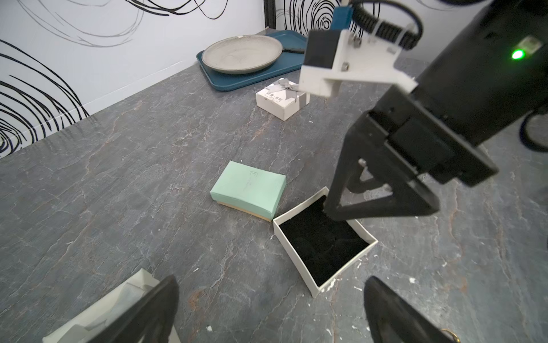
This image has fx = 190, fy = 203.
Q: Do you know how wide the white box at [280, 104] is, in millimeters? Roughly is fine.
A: 56 mm
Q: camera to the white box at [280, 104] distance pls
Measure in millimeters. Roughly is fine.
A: 341 mm
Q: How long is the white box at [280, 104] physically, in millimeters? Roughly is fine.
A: 89 mm
